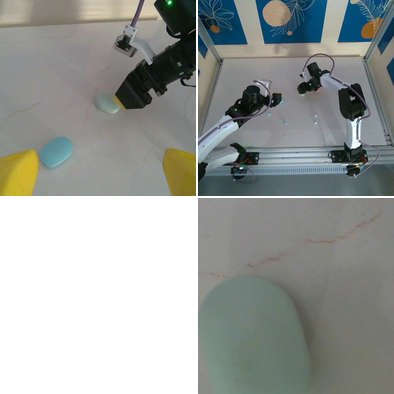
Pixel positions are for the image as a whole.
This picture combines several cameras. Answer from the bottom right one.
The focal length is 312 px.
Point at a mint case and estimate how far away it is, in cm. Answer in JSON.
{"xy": [253, 352], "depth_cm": 11.7}
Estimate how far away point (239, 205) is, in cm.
14.2
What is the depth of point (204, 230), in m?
0.15
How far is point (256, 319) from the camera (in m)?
0.12
